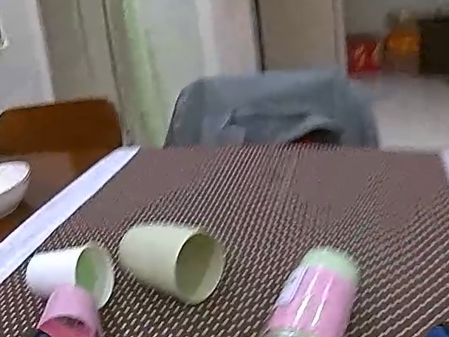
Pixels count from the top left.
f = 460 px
Operator: If this photo were printed on thin paper and viewed from the printed side, on which side would the pink cup near column 70, row 329 be: left or right?
Robot: left
Operator: Copying the photo's arrangement of the pale green cup near column 173, row 261 and the pink cup near column 70, row 329 onto a shelf, which side would the pink cup near column 70, row 329 occupy, left or right?
Robot: left
Operator: Measuring in pixels up from the bottom edge of the photo, is the pink cup near column 70, row 329 at a greater height than the pale green cup near column 173, row 261?
Robot: no
Operator: With the photo rotated by one half turn, is the pink-and-green cylinder near column 308, row 322 to the right or left of the white cup near column 72, row 270?
Robot: left
Operator: If the pale green cup near column 173, row 261 were moved slightly leftward in the frame, would it get farther from the pink-and-green cylinder near column 308, row 322 in the image?
Robot: yes
